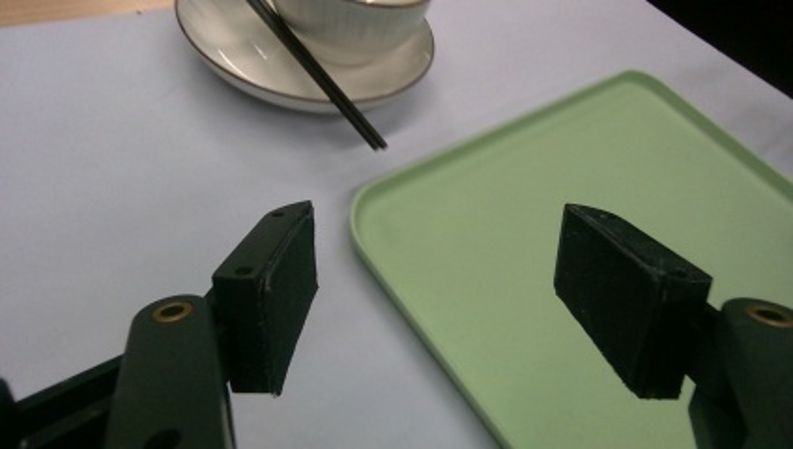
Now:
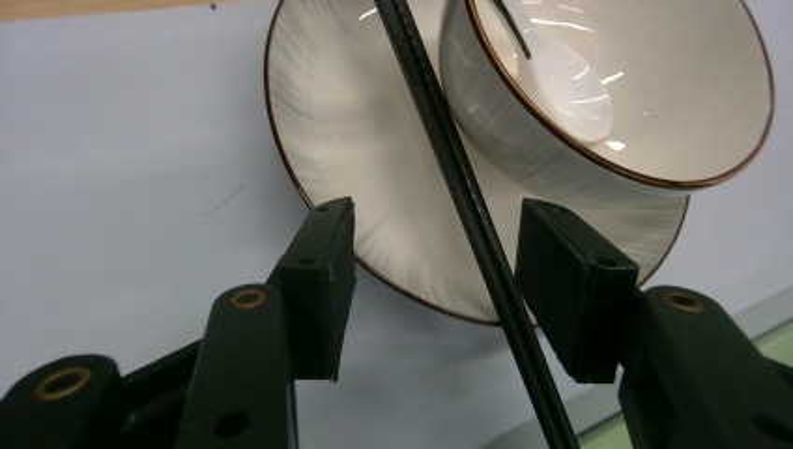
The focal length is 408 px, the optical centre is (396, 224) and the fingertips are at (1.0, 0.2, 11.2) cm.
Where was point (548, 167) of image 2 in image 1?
[349, 25]
